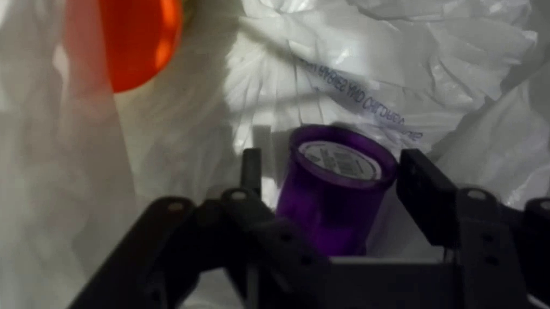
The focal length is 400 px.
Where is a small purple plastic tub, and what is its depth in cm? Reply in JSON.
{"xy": [342, 167], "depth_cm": 16.3}
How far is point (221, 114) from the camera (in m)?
0.183
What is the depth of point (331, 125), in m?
0.183
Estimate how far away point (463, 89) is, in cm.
17.3
